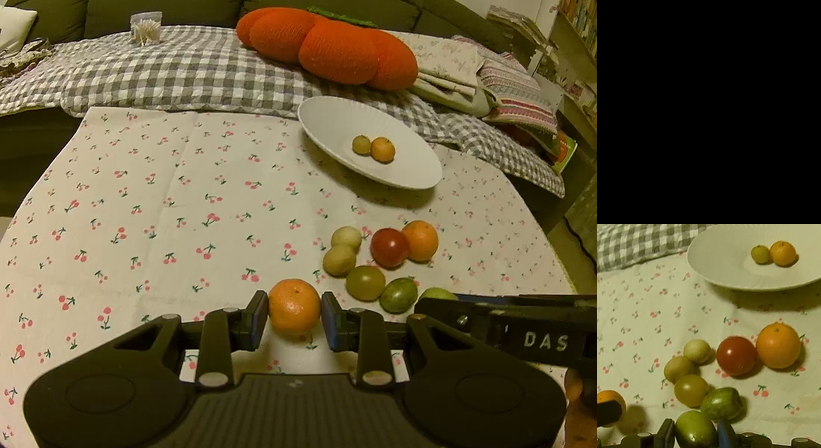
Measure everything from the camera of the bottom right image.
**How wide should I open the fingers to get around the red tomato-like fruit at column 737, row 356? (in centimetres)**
about 3.6 cm

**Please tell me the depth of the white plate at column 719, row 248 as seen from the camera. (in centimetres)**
about 32.3 cm

